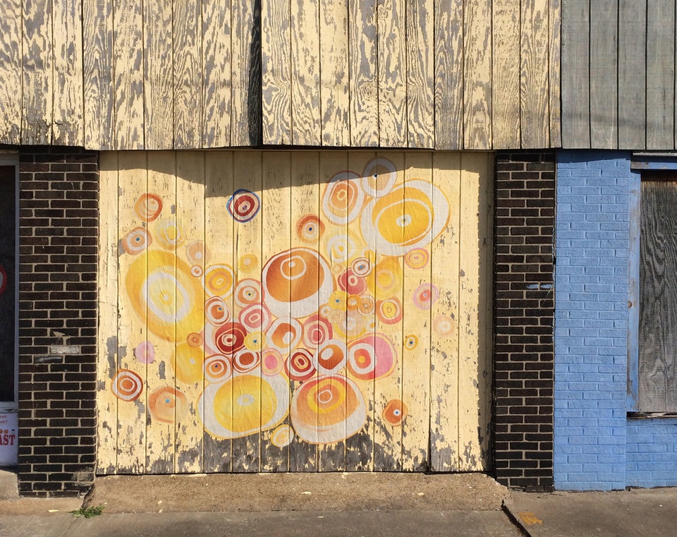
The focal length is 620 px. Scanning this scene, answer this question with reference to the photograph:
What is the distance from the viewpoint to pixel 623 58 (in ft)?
15.7

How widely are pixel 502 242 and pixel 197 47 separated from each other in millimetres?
2778

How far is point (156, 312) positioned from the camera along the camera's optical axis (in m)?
4.84

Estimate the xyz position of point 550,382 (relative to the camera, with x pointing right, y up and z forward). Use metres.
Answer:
(1.65, -0.89, 4.82)

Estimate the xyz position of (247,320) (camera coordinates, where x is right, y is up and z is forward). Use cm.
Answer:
(-72, -41, 488)

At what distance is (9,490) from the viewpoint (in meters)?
4.70

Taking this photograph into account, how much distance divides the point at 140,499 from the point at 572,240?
3840 mm

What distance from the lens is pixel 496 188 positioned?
15.8ft

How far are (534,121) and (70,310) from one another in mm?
3855

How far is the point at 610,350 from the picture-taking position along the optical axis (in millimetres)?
4855

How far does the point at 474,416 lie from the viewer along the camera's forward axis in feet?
16.1

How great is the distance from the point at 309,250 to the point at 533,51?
2317 millimetres

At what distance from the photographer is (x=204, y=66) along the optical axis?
4711 millimetres

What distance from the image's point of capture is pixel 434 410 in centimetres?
490

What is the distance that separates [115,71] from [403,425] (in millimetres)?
3537

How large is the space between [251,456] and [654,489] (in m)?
3.22

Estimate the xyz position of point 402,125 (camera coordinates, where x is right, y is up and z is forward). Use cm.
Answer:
(49, 110, 476)

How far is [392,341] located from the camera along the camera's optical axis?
4.89 metres
